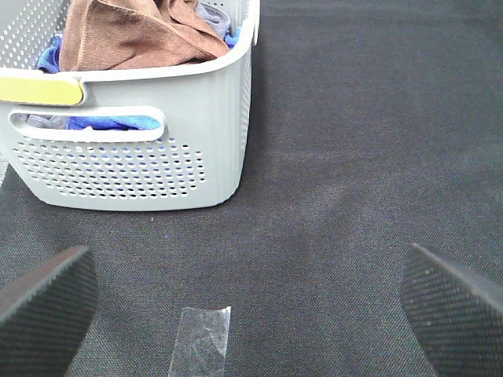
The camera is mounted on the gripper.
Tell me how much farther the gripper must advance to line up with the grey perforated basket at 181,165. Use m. 0.236
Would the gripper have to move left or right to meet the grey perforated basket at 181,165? left
